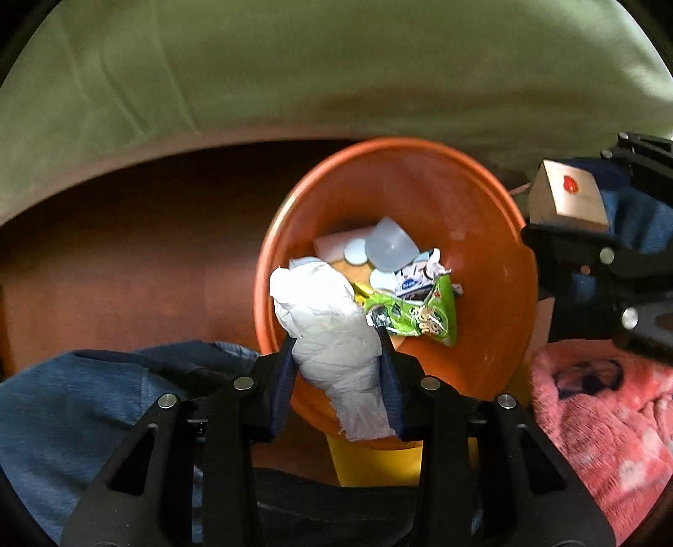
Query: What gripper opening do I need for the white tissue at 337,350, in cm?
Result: About 3.3 centimeters.
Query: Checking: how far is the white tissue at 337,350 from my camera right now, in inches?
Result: About 3.5 inches.
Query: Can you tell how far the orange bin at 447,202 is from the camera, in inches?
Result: About 9.2 inches.
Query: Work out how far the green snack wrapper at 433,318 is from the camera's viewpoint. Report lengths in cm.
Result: About 25.7 centimeters.
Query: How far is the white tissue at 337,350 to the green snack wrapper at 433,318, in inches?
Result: About 7.7 inches.
